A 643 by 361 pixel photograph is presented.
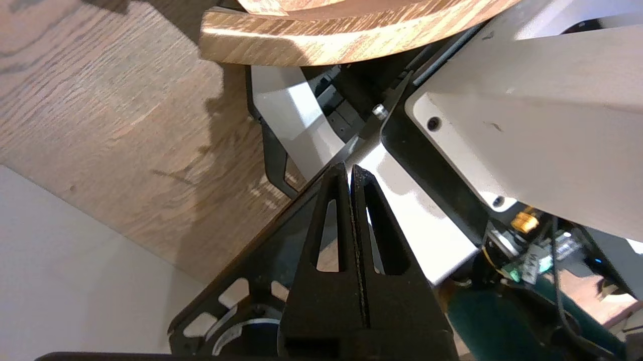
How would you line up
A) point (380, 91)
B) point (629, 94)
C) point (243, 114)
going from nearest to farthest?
point (629, 94) → point (380, 91) → point (243, 114)

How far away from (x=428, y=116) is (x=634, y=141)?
148 millimetres

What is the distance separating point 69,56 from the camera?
601 millimetres

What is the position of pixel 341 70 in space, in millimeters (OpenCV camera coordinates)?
(34, -184, 530)

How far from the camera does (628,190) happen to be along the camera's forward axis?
14.5 cm

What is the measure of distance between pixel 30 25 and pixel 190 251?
57.8 centimetres

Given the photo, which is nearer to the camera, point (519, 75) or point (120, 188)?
point (519, 75)

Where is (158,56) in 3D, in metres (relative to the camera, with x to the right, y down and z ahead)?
(-0.323, -0.253, 0.642)

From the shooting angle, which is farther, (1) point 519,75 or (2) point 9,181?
(2) point 9,181

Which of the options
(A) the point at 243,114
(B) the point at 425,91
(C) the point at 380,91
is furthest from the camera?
(A) the point at 243,114

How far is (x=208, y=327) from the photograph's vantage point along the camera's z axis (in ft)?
1.003

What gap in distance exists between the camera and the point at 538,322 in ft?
2.401

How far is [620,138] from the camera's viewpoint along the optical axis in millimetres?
123

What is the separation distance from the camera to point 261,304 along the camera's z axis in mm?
286

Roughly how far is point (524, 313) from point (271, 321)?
72.5 cm

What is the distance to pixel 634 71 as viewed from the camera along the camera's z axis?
0.382ft

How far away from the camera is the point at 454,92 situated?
216 mm

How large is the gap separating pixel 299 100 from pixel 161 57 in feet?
1.152

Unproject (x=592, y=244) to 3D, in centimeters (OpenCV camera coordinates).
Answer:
(23.9, 5.4, 28.2)

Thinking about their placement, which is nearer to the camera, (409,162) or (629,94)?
(629,94)

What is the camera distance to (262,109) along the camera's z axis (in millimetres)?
491

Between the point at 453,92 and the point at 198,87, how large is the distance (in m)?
0.605

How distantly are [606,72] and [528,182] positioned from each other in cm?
11.4
